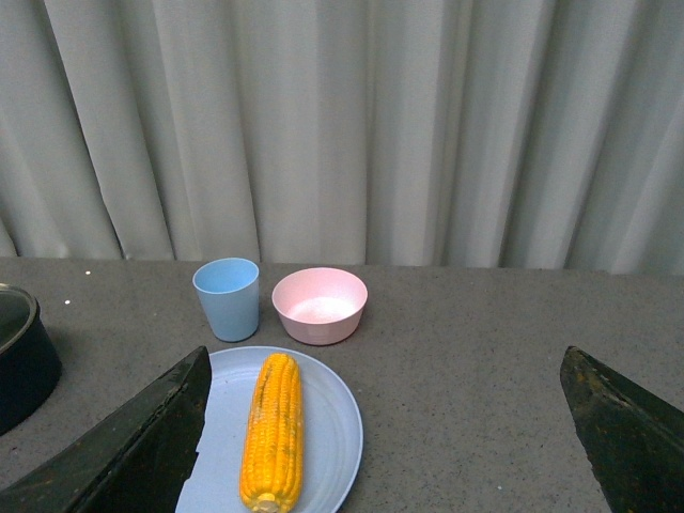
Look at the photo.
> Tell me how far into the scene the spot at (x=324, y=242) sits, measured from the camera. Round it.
~68 cm
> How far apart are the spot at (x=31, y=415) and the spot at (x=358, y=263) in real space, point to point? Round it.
~47 cm
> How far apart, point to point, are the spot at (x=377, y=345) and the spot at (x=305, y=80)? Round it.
~35 cm
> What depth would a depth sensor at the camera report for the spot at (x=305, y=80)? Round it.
~54 cm
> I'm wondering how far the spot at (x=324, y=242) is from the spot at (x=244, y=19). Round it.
~32 cm
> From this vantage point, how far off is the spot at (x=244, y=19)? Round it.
~53 cm
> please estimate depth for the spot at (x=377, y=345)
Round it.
~52 cm
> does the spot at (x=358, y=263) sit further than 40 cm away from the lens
yes
